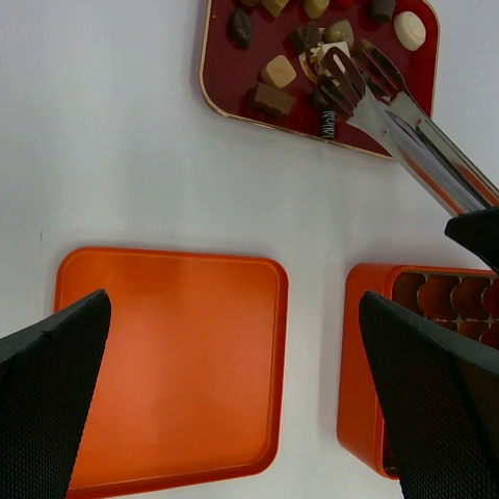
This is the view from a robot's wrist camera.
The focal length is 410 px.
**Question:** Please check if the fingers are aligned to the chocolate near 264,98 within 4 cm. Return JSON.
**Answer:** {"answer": false}

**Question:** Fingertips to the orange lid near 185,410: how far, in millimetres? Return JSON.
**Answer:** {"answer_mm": 216}

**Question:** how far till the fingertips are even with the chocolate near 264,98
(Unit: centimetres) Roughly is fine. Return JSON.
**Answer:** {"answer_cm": 23}

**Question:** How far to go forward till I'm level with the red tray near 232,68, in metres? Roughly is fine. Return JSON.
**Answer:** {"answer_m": 0.26}

